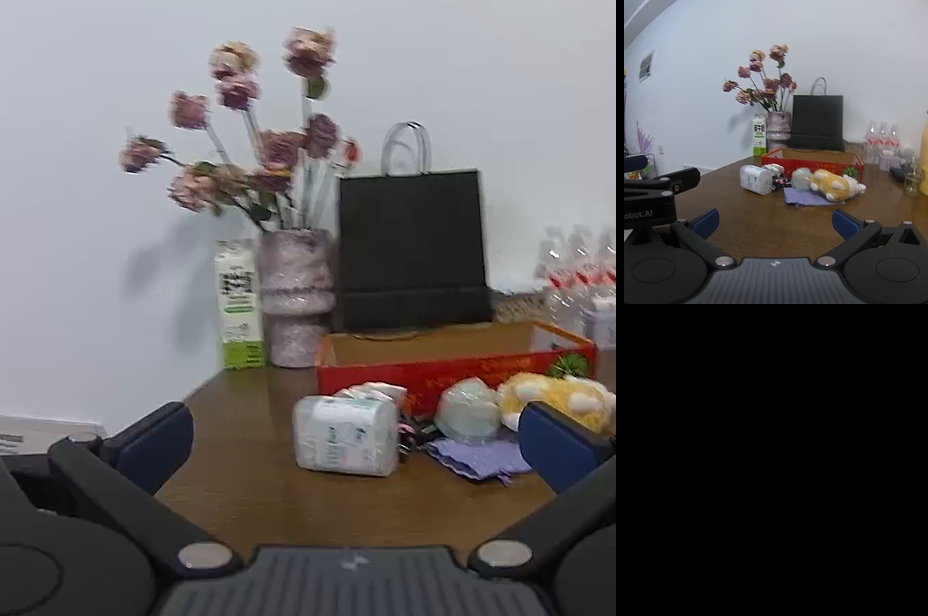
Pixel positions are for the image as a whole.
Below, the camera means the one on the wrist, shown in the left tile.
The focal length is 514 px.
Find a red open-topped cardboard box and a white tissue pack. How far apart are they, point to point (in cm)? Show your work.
Red open-topped cardboard box: at (455, 367), depth ≈ 54.9 cm
White tissue pack: at (346, 433), depth ≈ 41.6 cm
Difference across the image ≈ 12.0 cm
Depth difference = 54.9 − 41.6 = 13.3 cm
Distance = √(difference across the image² + depth difference²) = √(12.0² + 13.3²) = 17.9 cm
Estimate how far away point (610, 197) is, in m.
0.937
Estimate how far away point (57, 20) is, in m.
0.981
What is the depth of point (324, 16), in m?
0.951
